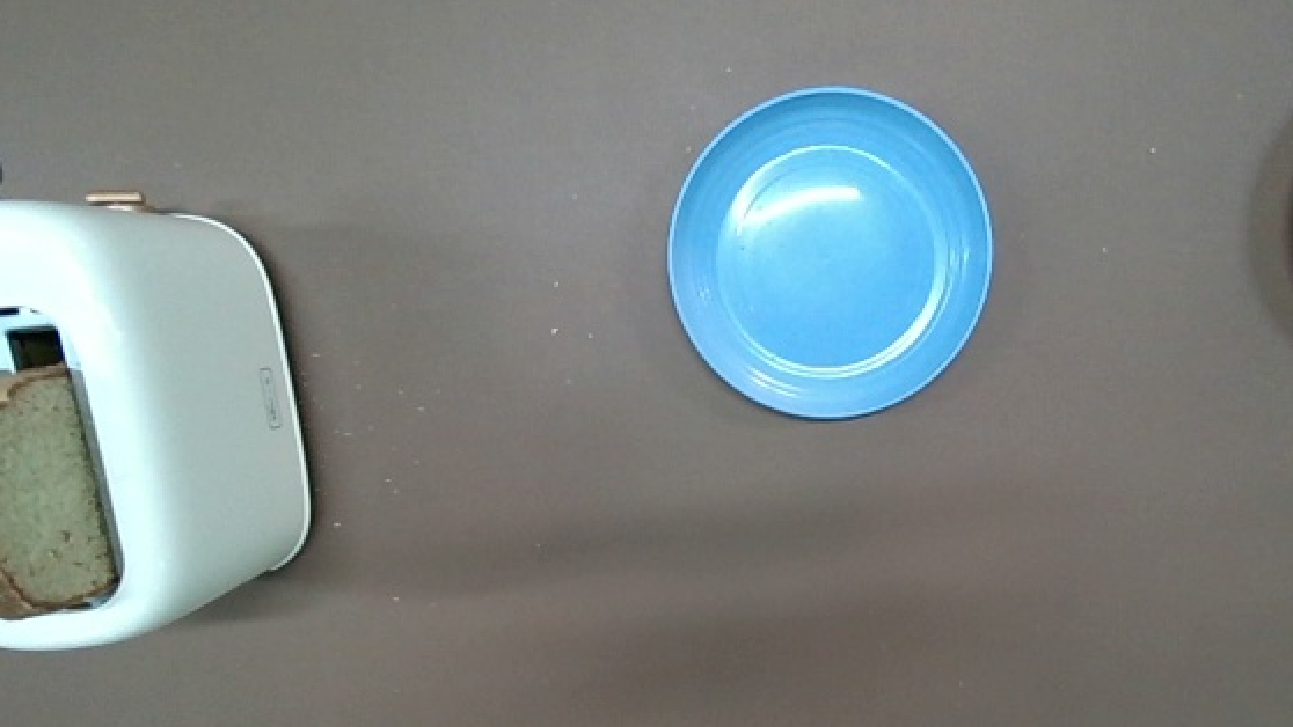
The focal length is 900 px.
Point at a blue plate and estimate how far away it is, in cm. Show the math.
Pixel: (828, 248)
Edge pixels: (830, 89), (830, 417)
Span in pixels = 417 - 89 = 328 px
Actual span ≈ 19.9 cm
Distance from the camera = focal length · actual span / span in pixels = 900 · 19.9 / 328 = 54.6 cm
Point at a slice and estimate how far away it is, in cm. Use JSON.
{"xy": [47, 556], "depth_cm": 41.4}
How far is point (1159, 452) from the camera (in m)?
0.593
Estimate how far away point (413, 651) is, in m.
0.619
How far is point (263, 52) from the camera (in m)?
0.548
